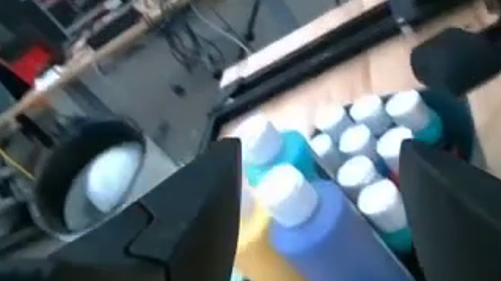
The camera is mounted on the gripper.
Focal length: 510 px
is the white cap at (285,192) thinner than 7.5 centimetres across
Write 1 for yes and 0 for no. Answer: 1
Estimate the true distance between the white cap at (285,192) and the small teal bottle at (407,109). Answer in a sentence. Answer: The distance of the white cap at (285,192) from the small teal bottle at (407,109) is about 13.7 centimetres.
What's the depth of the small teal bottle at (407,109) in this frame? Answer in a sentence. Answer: Seen from the camera, the small teal bottle at (407,109) lies at a depth of 36.8 centimetres.
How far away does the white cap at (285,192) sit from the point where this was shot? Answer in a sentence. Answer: From the look of it, the white cap at (285,192) is 27.2 centimetres from the camera.
